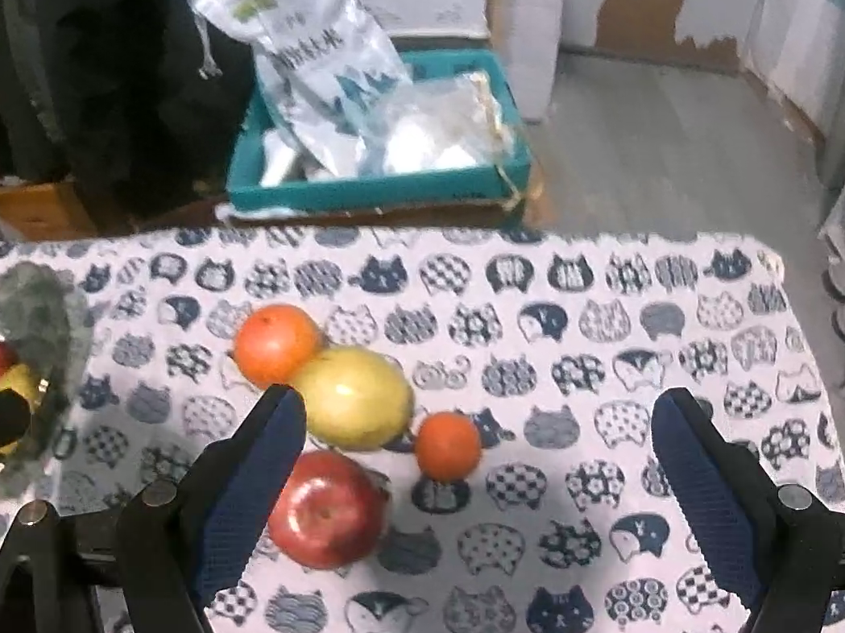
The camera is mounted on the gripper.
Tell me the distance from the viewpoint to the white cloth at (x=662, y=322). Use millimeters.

393

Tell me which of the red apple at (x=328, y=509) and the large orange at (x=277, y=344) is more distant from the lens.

large orange

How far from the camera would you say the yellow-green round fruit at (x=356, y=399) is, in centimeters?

29.0

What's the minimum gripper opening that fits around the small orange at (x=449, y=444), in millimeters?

43

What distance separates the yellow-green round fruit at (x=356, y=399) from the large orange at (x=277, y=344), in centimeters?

7.1

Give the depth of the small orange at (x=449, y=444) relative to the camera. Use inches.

11.6

